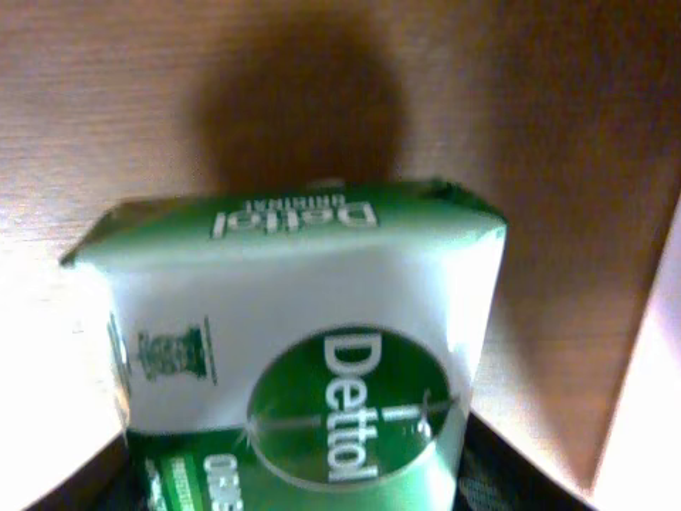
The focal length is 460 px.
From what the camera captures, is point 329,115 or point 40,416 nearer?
point 329,115

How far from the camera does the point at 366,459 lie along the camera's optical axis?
0.219 ft

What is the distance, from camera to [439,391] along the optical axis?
2.53 inches

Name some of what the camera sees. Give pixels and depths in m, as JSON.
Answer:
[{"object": "green Dettol soap box", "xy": [298, 327], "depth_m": 0.057}]

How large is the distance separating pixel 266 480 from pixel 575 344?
0.308 feet

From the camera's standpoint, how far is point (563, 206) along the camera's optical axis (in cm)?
10.3

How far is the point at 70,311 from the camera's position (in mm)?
107

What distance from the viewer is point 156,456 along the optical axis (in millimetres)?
62

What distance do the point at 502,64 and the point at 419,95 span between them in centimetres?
1.6

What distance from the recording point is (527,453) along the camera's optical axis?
5.90 inches

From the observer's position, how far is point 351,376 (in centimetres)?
6.1

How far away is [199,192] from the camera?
9.3 centimetres

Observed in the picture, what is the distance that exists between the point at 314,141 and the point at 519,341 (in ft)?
0.248

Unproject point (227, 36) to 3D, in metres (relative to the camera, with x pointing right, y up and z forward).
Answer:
(-0.019, 0.038, 0.078)

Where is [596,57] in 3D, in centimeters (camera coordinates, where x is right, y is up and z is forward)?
(4.7, 3.7, 8.7)

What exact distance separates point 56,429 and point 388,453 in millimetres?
112

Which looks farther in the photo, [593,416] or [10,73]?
[593,416]

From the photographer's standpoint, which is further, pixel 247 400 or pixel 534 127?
pixel 534 127
